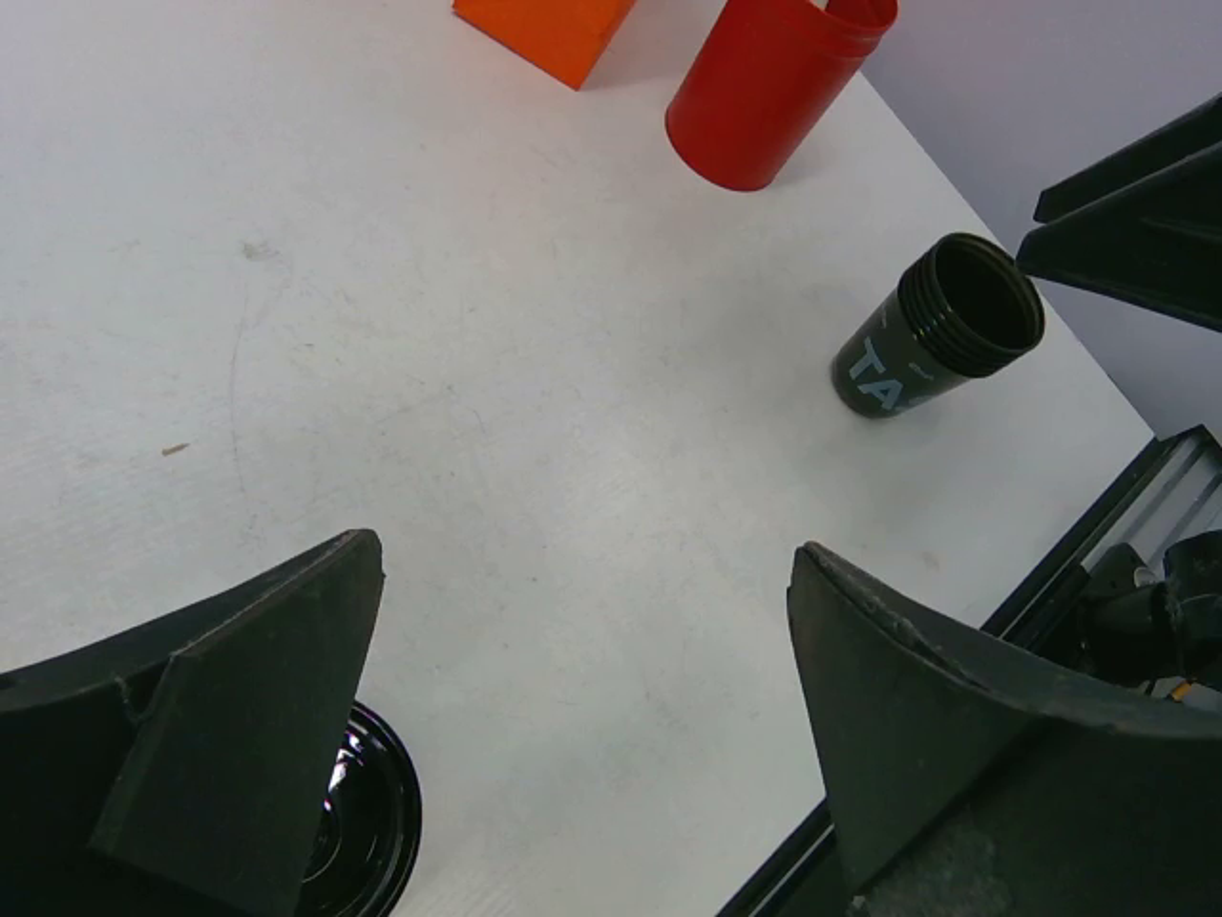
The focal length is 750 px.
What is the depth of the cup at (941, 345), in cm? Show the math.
Actual size ≈ 7.6 cm
Endpoints: (893, 291), (971, 379)
Apparent size = √((971 - 893)² + (379 - 291)²) = 118 px
Distance = focal length × actual size / apparent size = 750 × 7.6 / 118 = 48.3 cm
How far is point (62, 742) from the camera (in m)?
0.064
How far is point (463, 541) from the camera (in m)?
0.408
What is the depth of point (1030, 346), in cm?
46.1
